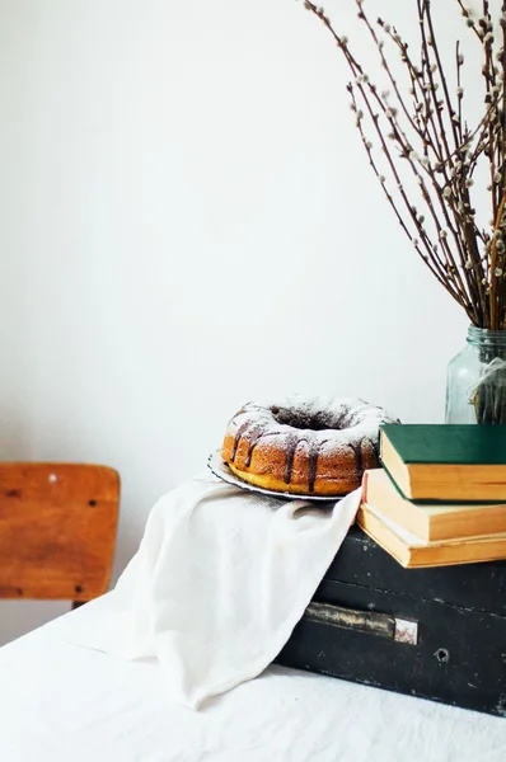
Q1. From the camera, how far is the bundt cake at pixel (304, 445) (meters)? Reply in plain English.
A1. That's 1.61m.

Q2. What is the true 3D distance from the white linen napkin at pixel (220, 584) to the bundt cake at pixel (304, 445) (meters)? Reply in plain English.
A2. Just about 0.21m.

Q3. I need to know which is nearer the camera, pixel (240, 377) or the white linen napkin at pixel (220, 584). Reply in plain English.
A3. The white linen napkin at pixel (220, 584) is closer to the camera.

Q4. how far away is pixel (48, 300) from the white plate at pixel (248, 487)
(in meters) Reply in plain English.
A4. ~0.74m

Q5. Pick the farther one: pixel (226, 521) or pixel (48, 300). Reply in plain English.
A5. The more distant is pixel (48, 300).

Q6. Taking depth into account, what's the distance between pixel (240, 377) and pixel (226, 521) (meters)? Reply in plain English.
A6. Roughly 0.46m.

Q7. From the camera, how far is the white plate at pixel (248, 487) (meters)? Reply in plain English.
A7. About 1.64m.

